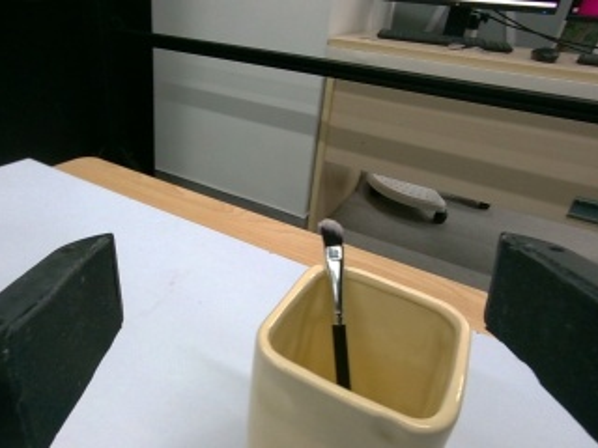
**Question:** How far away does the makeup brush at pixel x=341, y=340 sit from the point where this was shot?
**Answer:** 21.0 cm.

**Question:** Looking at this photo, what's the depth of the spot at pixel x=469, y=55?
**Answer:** 117.1 cm.

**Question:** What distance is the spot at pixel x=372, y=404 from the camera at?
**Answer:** 14.5 cm.

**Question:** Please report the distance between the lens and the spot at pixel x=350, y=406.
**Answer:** 14.5 cm.

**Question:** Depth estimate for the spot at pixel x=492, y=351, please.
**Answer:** 33.2 cm.

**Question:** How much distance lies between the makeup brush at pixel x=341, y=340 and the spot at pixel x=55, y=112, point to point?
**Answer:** 149.4 cm.

